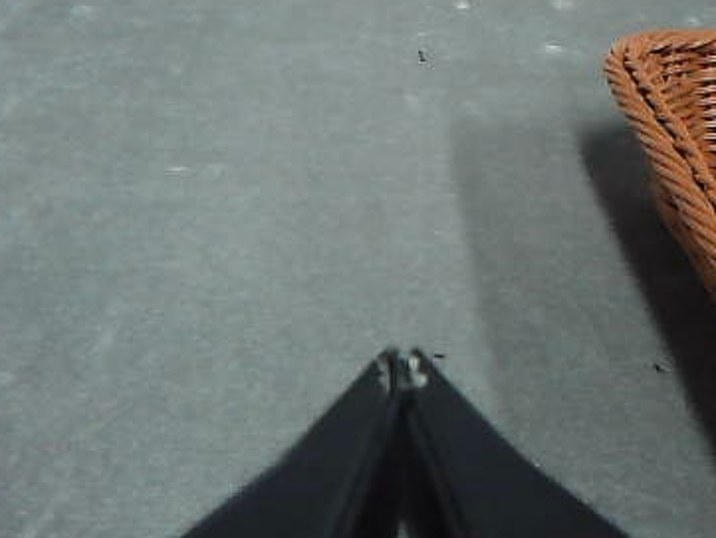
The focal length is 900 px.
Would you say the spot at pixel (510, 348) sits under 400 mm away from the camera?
yes
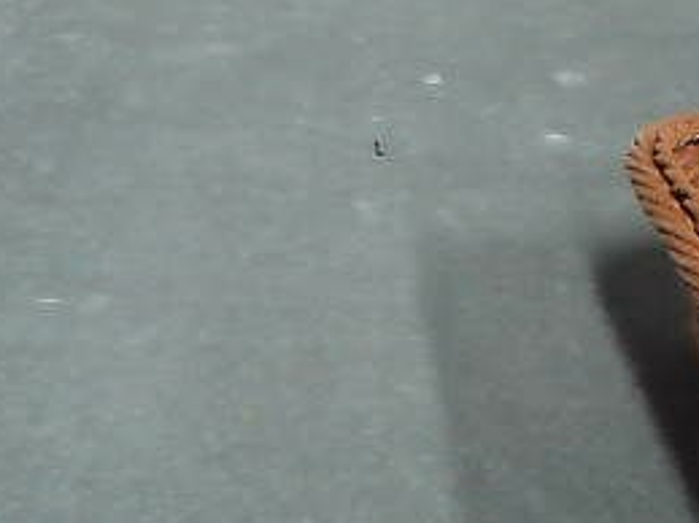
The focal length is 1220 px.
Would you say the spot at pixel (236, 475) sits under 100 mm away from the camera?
no
